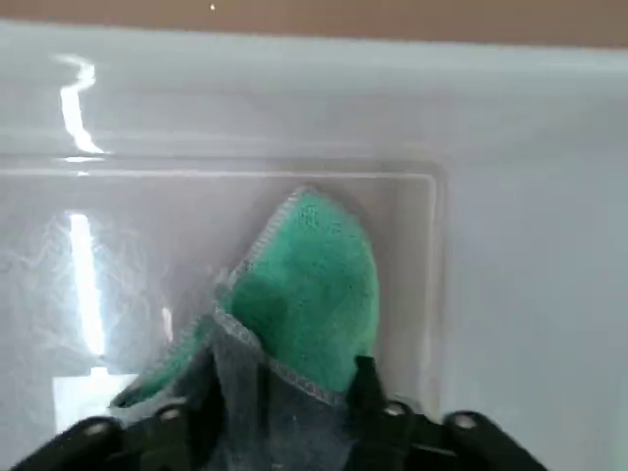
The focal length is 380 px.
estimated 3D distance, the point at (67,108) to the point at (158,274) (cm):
7.4
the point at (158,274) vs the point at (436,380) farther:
point at (436,380)
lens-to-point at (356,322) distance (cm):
14.2
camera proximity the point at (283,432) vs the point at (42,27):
point at (283,432)
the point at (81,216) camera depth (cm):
15.0
